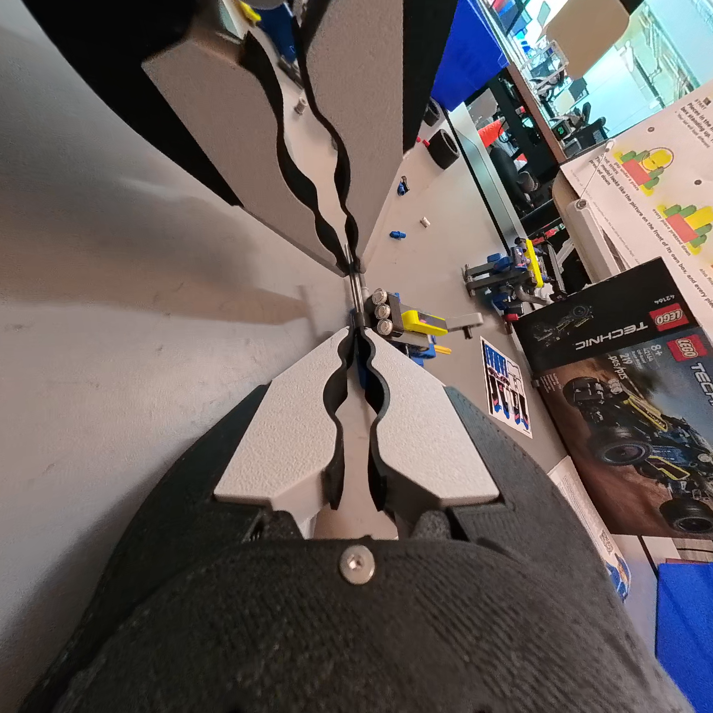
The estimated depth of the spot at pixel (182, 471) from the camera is 3 inches.
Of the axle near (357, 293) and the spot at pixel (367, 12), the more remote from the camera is the axle near (357, 293).
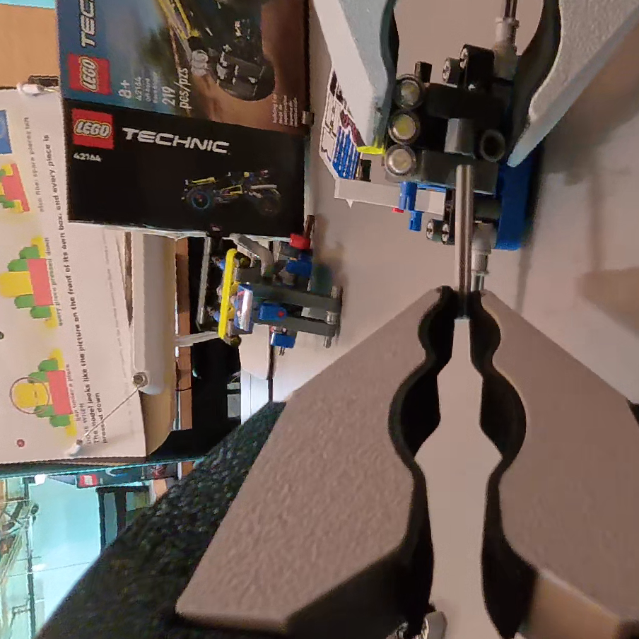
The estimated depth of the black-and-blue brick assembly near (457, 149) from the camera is 6 inches.
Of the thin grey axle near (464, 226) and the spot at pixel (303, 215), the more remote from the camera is the spot at pixel (303, 215).
